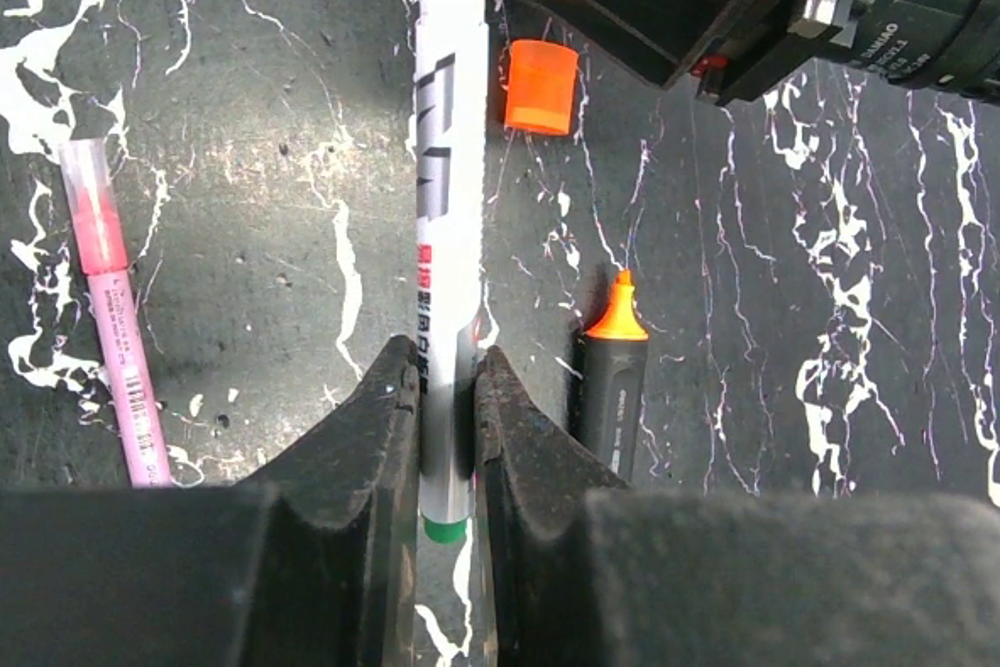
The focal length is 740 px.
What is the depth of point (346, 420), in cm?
10.1
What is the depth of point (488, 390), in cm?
11.4
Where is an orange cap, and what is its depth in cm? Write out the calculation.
Pixel: (543, 61)
Endpoints: (534, 133), (545, 42)
Size in the image = sqrt((545 - 534)**2 + (133 - 42)**2) = 92 px
Physical size ~ 3.4 cm
Depth = focal length * physical size / size in the image = 740 * 3.4 / 92 = 27.3 cm
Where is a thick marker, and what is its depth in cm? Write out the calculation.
Pixel: (613, 344)
Endpoints: (583, 370), (644, 378)
Size in the image = sqrt((644 - 583)**2 + (378 - 370)**2) = 62 px
Physical size ~ 2.5 cm
Depth = focal length * physical size / size in the image = 740 * 2.5 / 62 = 29.8 cm
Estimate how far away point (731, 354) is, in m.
0.332
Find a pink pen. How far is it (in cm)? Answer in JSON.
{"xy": [85, 166], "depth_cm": 21.1}
